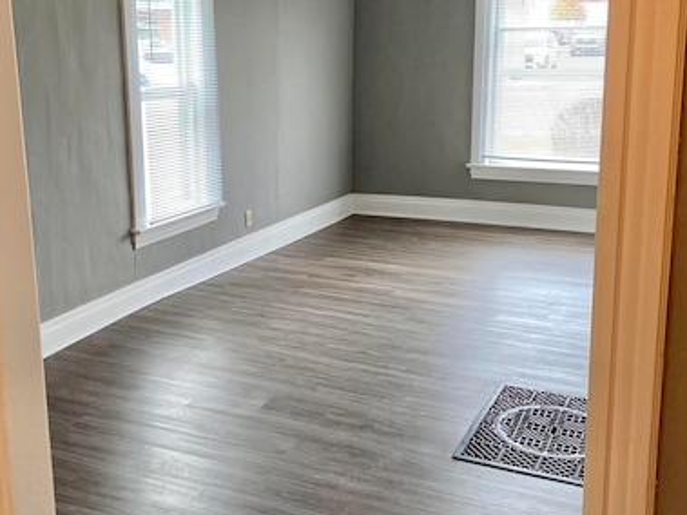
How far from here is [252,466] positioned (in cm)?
318

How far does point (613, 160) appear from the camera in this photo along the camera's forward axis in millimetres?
1537

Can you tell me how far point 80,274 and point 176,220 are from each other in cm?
87

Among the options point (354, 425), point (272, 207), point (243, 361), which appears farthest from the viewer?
point (272, 207)

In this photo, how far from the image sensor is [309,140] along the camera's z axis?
685cm

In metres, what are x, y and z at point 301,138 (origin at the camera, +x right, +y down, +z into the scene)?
(-0.33, -0.93, 6.73)

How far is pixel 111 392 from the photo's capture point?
3830mm

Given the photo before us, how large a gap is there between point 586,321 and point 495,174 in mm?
2537

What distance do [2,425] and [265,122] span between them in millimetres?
4185

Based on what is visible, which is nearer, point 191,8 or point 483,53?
point 191,8

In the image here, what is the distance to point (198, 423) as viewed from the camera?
3.53 m

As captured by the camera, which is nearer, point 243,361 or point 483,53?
point 243,361

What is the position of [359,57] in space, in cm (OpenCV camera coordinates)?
(14, -172, 738)

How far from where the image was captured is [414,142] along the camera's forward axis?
7.38m

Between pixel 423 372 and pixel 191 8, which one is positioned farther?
pixel 191 8

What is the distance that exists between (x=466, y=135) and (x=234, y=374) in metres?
3.83

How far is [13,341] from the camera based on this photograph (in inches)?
88.1

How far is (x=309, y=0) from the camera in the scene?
6.57 meters

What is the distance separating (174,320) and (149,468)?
1725mm

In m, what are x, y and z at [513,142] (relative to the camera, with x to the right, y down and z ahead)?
(1.37, -0.93, 7.09)

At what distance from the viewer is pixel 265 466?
3.18m

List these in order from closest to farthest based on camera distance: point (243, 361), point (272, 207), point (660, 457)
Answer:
1. point (660, 457)
2. point (243, 361)
3. point (272, 207)

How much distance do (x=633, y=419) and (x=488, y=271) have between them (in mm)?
4233
